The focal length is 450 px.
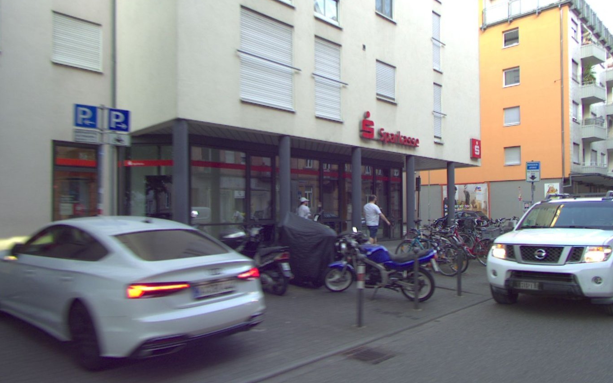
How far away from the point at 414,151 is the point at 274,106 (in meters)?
6.79

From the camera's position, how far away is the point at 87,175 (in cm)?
1186

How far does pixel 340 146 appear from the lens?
1487cm

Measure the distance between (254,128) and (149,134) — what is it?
289 cm

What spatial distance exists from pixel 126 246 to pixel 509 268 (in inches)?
216

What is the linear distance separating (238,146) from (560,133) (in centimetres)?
2573

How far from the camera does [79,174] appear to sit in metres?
14.1

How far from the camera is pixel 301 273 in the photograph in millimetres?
8383

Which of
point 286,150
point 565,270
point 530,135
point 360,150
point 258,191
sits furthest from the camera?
point 530,135

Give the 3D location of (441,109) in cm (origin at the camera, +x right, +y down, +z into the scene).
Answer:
(535, -316, 1803)

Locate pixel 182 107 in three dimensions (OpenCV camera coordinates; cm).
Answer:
(-270, -176, 969)

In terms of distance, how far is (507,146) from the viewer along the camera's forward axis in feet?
108

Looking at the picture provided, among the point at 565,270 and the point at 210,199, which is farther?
the point at 210,199

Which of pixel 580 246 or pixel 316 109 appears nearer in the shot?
pixel 580 246

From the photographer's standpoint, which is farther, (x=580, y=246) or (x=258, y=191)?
(x=258, y=191)

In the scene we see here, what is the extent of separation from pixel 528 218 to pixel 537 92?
27.0 metres

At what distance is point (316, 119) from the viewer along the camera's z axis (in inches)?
499

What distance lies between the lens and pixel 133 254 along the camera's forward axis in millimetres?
4249

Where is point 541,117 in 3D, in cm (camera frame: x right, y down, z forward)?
(1602, -488, 3111)

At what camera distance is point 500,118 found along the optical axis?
3305cm

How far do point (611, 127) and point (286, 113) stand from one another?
128 feet

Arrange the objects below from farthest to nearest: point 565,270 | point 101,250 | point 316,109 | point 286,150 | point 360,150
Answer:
point 360,150, point 316,109, point 286,150, point 565,270, point 101,250

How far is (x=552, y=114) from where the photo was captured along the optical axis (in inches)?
1206
